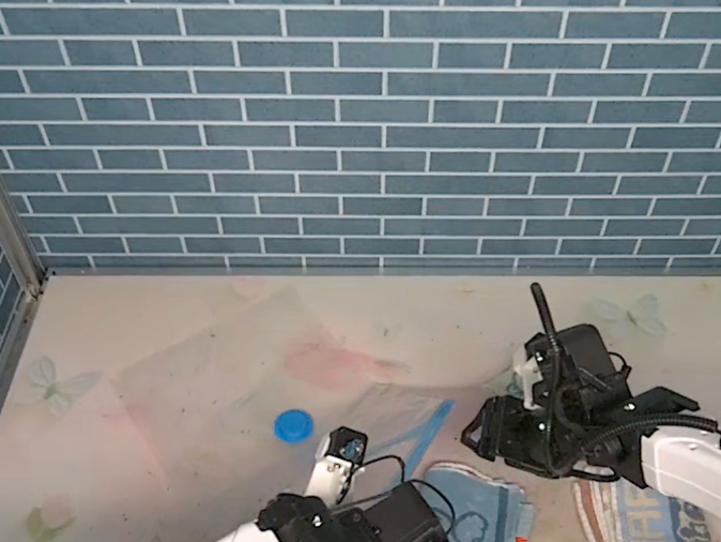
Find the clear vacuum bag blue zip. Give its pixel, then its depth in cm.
(234, 421), 106.7 cm
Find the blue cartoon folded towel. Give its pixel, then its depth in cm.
(489, 522), 94.6 cm
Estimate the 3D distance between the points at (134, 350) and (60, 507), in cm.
26.0
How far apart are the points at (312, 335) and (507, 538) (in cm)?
41.8
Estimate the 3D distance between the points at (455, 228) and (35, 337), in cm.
64.5
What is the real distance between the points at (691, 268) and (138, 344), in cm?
87.6
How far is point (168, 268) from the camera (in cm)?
127.2
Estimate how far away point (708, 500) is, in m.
0.594
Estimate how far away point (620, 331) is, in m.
1.172
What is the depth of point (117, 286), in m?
1.228
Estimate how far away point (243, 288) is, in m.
1.223
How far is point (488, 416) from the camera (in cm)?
82.9
